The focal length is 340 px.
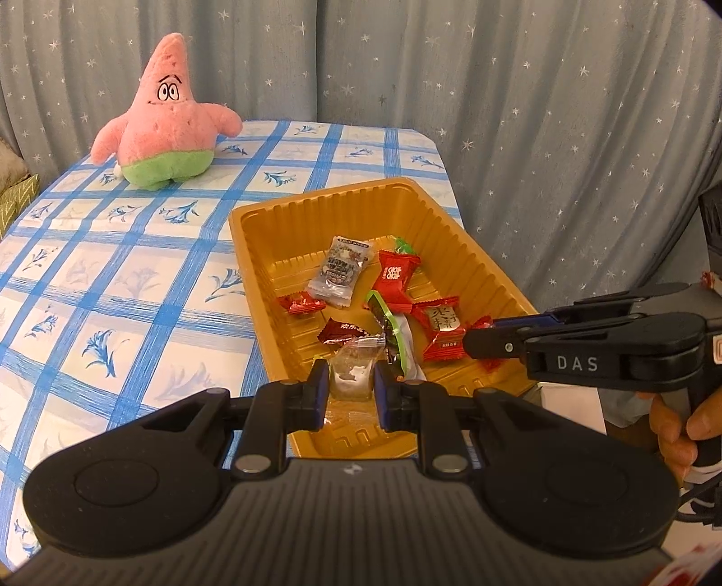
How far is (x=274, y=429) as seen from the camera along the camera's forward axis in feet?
0.236

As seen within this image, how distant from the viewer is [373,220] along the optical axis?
0.389 m

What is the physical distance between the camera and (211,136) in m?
0.464

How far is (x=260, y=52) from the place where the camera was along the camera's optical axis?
0.573 meters

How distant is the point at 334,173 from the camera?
1.703 ft

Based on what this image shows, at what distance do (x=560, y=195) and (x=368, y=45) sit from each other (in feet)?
2.078

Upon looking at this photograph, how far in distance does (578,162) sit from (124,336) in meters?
0.992

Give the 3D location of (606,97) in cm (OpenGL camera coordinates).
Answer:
(61.8, 45.8, -54.6)

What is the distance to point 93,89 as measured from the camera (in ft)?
2.006

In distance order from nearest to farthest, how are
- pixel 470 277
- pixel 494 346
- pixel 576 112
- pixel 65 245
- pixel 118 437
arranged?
pixel 118 437 < pixel 494 346 < pixel 470 277 < pixel 65 245 < pixel 576 112

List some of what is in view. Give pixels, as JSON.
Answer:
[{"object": "clear-wrapped snack", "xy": [351, 379]}]

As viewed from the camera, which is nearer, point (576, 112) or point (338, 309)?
point (338, 309)

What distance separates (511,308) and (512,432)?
225mm

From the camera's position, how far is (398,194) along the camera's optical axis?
383 millimetres

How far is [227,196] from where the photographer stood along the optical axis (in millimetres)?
458

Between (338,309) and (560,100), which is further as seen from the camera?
(560,100)

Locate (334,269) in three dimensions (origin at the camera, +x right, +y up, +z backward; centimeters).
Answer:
(-1.8, 1.6, -33.4)

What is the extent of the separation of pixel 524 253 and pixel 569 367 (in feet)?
3.139
